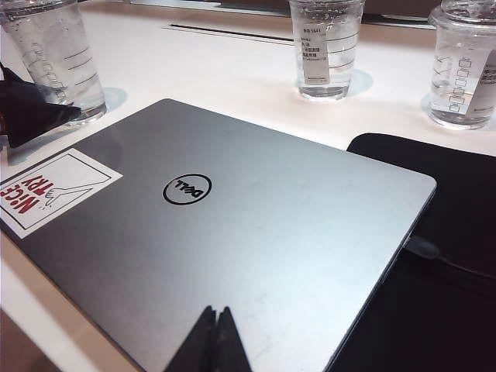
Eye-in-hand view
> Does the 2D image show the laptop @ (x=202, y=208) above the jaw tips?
yes
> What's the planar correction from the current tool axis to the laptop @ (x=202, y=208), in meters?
0.032 left and 0.072 down
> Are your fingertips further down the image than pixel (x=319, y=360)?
no
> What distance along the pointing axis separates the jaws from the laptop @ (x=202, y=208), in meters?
0.153
